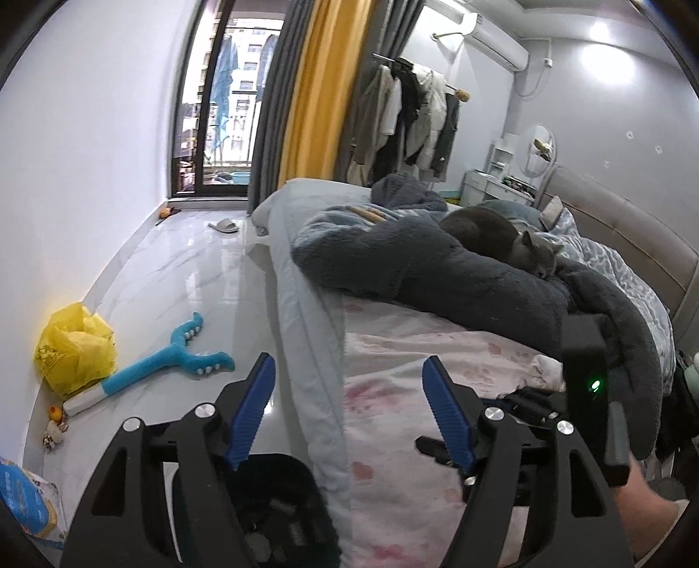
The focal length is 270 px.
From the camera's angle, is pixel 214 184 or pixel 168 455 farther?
pixel 214 184

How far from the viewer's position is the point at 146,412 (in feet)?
1.793

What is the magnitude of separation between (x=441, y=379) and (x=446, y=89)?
239.4 cm

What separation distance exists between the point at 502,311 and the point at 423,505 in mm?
347

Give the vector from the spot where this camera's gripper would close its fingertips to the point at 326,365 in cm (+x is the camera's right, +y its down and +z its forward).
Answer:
(-3.1, 7.6, 25.0)

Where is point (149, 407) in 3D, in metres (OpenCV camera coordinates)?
(-0.571, 0.340, 0.562)

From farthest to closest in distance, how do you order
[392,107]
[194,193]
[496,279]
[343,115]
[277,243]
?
[194,193], [343,115], [392,107], [277,243], [496,279]

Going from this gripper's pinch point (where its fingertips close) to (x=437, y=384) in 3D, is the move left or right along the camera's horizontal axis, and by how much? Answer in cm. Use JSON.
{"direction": "right", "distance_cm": 3.6}

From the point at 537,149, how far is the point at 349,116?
1745 millimetres

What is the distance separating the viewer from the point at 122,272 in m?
1.014

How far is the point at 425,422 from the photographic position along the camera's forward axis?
0.261 m

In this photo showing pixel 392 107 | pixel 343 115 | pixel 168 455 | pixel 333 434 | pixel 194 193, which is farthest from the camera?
pixel 194 193

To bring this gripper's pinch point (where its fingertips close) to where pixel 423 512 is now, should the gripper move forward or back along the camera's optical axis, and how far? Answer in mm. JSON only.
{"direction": "forward", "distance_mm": 48}

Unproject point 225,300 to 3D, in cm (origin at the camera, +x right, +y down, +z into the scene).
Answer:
(-50.9, 4.4, 103.6)

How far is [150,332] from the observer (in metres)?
0.785

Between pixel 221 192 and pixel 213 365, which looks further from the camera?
pixel 221 192

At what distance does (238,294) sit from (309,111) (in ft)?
4.326

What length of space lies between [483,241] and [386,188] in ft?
1.388

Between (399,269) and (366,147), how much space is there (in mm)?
1544

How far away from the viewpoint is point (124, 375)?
1.885 ft

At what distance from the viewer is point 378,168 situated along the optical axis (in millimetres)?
1817

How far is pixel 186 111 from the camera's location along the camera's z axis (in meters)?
1.541

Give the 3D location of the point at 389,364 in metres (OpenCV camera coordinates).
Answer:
(0.052, 0.094, 0.325)

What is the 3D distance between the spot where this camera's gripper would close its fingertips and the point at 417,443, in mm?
116

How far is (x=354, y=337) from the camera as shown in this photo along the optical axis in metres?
0.346

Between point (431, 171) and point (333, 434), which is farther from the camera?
point (431, 171)

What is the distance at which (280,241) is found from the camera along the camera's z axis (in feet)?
2.785
